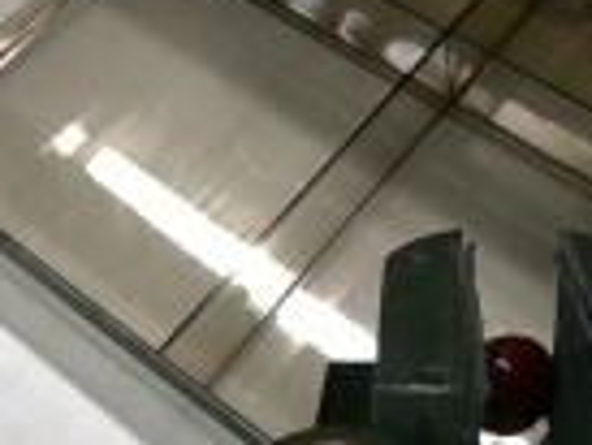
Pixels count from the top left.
(1) which is nearer, the surface at (19, 274) or the small dark red bead at (516, 373)
Solution: The nearer to the camera, of the surface at (19, 274) and the small dark red bead at (516, 373), is the small dark red bead at (516, 373).
(2) which is nearer, the surface at (503, 261) or the surface at (105, 140)
Solution: The nearer to the camera, of the surface at (503, 261) and the surface at (105, 140), is the surface at (503, 261).
(3) What is the distance between the surface at (19, 274) and the small dark red bead at (516, 373), measured point to point? Report lengths in millimetres.
Solution: Measured point to point, the surface at (19, 274) and the small dark red bead at (516, 373) are 93 mm apart.
